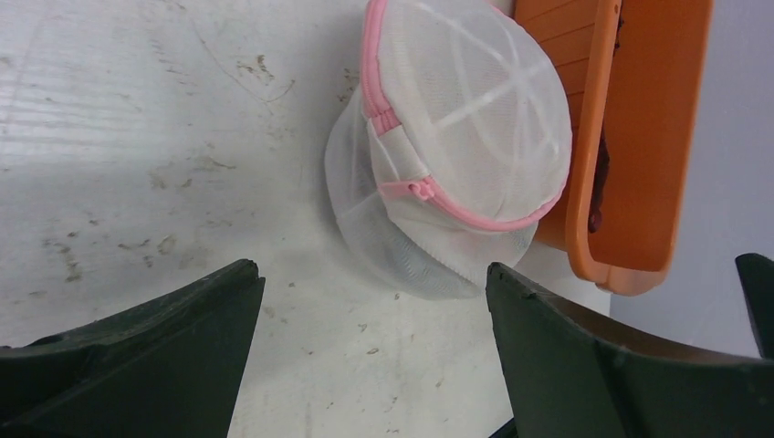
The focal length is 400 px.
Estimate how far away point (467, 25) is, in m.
0.193
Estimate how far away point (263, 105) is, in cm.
22.2
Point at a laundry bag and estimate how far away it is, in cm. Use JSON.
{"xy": [447, 152], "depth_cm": 17.5}
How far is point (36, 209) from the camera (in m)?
0.162
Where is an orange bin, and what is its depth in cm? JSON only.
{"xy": [632, 88], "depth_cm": 48.5}
